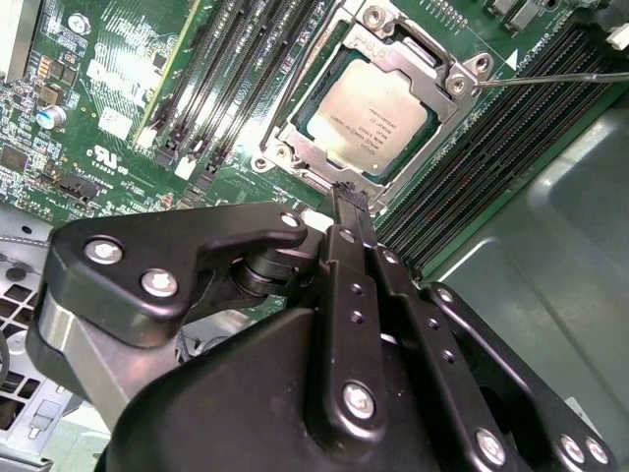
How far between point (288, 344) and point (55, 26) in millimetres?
168

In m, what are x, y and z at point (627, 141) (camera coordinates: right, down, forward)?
(0.138, -0.041, 0.169)

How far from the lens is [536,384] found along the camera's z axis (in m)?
0.093

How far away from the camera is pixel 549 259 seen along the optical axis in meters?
0.170

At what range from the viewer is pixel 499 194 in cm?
19.9

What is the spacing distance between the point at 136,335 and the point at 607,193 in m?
0.188

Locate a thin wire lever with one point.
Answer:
[550, 76]

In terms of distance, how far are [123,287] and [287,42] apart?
130mm

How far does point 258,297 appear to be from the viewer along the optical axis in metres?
0.115

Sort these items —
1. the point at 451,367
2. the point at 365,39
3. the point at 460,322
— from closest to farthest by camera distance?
1. the point at 451,367
2. the point at 460,322
3. the point at 365,39

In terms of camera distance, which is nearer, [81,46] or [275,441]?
[275,441]

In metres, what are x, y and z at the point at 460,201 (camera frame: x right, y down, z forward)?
(0.077, -0.017, 0.202)

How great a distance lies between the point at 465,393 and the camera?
7.5cm

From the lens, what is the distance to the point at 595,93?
0.173 metres

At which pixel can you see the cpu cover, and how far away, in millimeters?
[424, 50], 160 millimeters

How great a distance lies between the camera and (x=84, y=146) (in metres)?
0.186

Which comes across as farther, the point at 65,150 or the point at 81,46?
the point at 65,150

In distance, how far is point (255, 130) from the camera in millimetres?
181

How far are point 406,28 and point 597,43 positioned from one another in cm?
7.8
